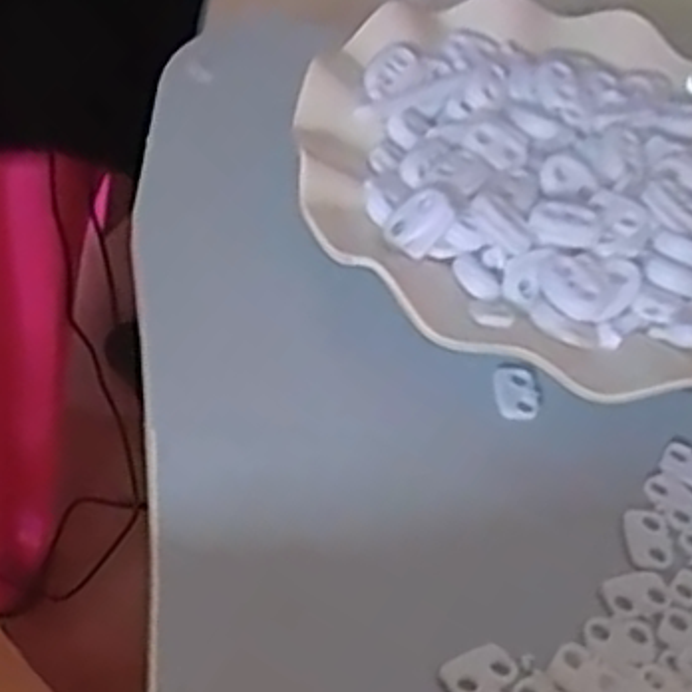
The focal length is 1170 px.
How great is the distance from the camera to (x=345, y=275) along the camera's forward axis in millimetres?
336

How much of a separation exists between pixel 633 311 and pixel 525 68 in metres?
0.11

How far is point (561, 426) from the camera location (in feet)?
1.12

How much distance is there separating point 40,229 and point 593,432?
0.59m

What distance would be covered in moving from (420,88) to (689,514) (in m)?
0.17

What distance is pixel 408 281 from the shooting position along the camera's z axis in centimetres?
34.2

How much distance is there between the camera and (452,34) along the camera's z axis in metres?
0.43

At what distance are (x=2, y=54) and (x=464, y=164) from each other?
0.72 metres

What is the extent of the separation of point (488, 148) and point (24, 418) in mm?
537

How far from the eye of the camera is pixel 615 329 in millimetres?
346

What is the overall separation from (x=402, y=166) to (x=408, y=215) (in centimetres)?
3.1

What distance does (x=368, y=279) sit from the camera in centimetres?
33.3

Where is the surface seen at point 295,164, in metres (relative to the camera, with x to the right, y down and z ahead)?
(-0.016, -0.055, 0.365)

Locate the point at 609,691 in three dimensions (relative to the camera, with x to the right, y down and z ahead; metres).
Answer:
(0.063, 0.082, 0.276)

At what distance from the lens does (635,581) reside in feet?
1.00

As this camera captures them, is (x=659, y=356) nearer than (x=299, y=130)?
Yes

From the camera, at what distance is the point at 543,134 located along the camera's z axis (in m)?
0.39

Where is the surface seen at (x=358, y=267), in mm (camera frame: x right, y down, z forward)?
(4, -22, 334)

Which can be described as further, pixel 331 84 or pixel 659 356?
pixel 331 84

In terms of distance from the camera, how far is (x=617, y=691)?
0.907 feet
